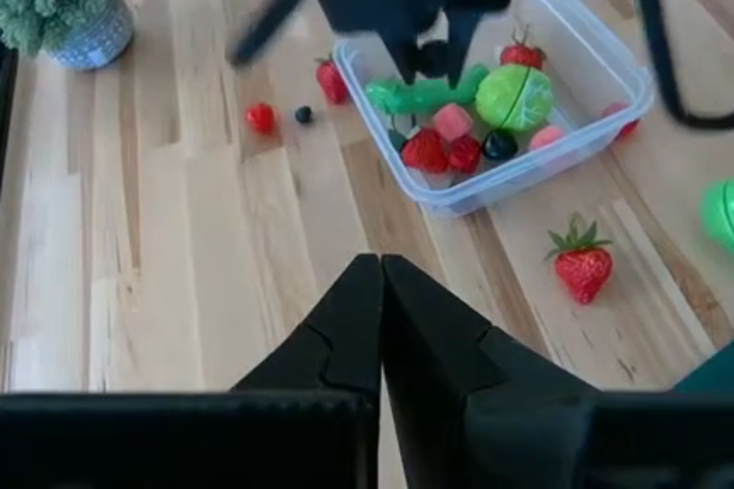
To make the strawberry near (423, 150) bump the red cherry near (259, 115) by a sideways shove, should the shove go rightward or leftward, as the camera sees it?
leftward
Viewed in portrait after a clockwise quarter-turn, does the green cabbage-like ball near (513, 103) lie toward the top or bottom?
bottom
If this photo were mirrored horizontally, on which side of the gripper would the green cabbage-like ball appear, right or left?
left
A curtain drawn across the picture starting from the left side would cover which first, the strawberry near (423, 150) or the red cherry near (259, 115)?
the red cherry
